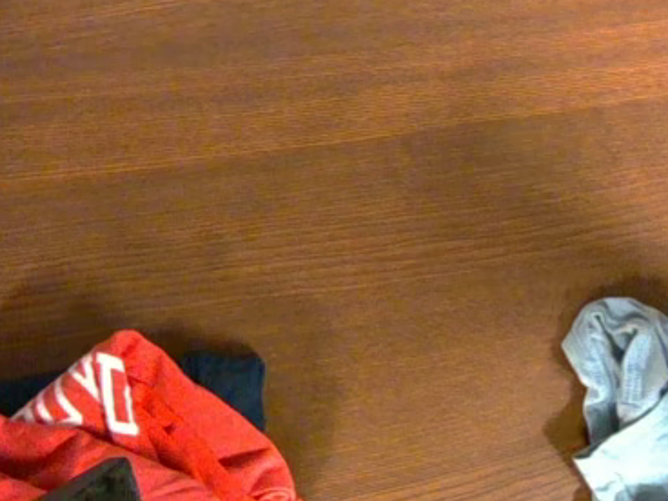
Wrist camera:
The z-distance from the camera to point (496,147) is 41.7cm.
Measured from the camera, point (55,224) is 42.6cm away.
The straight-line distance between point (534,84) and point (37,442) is 38.4cm.
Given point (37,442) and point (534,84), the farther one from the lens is point (534,84).
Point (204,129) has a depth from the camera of 43.0cm.
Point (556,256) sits 40.4cm from the camera.
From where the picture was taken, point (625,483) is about 37.3cm away.
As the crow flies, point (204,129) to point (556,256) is 26.3cm.
